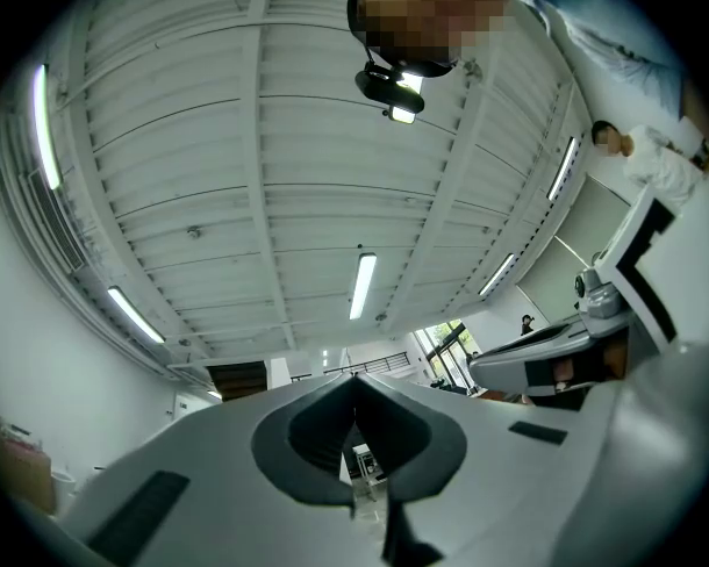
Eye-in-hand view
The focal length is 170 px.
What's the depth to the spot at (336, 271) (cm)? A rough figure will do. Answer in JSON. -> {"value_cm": 234}
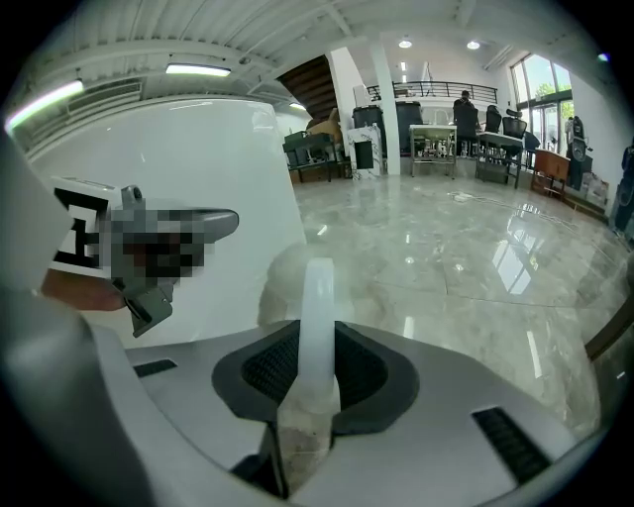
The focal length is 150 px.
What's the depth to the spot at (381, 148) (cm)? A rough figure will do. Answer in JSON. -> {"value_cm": 222}
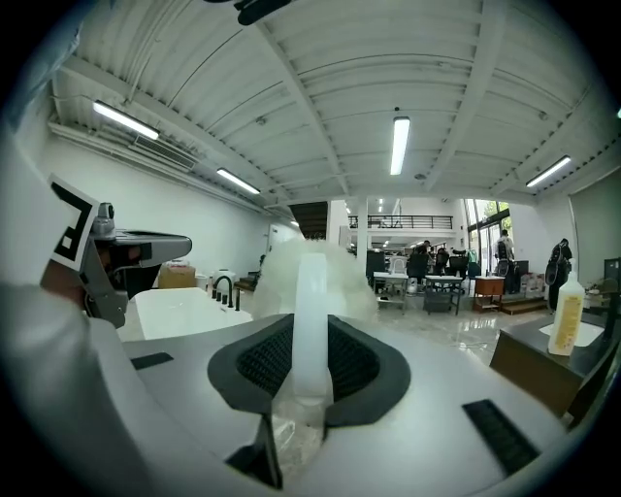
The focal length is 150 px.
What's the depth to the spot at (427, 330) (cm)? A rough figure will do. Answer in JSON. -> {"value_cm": 175}
